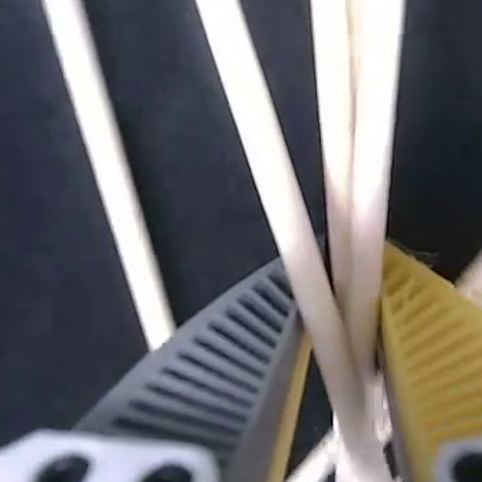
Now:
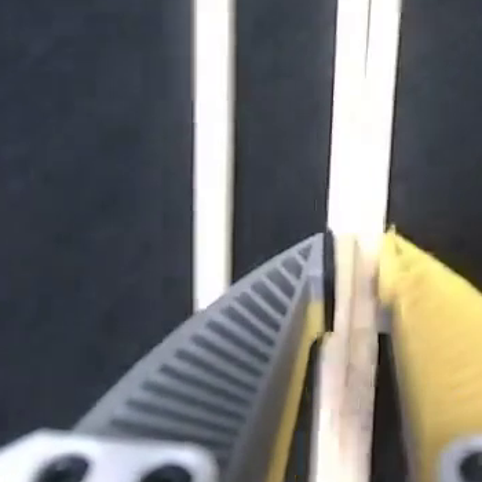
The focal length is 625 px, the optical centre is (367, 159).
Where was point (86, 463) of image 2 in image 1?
on the gripper
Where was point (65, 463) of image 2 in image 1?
on the gripper
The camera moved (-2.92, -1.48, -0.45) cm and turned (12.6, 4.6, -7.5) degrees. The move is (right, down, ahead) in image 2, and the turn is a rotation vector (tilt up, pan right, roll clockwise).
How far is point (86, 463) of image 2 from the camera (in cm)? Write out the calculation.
In image 1: it moves with the camera, so can't triangulate
Depth ≈ 7.1 cm
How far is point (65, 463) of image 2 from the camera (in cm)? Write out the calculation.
In image 1: it moves with the camera, so can't triangulate
Depth ≈ 7.1 cm
